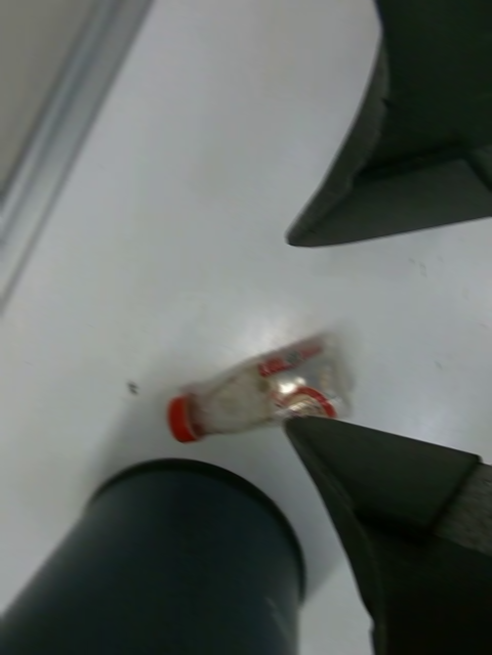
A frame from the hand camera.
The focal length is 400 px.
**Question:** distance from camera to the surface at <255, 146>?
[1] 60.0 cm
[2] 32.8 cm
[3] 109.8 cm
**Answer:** 2

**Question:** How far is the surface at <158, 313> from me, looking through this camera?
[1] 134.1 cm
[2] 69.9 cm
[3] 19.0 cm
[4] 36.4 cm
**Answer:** 4

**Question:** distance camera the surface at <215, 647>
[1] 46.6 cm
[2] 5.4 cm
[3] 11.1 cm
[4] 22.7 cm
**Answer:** 4

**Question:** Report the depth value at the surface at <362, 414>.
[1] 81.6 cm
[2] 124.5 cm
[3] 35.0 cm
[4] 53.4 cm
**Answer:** 3

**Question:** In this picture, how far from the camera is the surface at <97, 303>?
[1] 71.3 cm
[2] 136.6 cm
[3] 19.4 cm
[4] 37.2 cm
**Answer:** 4

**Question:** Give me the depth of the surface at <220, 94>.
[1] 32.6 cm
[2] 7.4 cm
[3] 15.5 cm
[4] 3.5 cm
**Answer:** 1

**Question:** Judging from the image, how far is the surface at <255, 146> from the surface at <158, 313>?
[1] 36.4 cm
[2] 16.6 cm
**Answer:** 2

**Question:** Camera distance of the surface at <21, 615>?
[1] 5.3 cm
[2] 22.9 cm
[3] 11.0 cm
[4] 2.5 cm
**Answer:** 2

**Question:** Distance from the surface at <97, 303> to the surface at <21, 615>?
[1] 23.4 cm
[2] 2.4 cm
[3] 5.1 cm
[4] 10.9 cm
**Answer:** 1

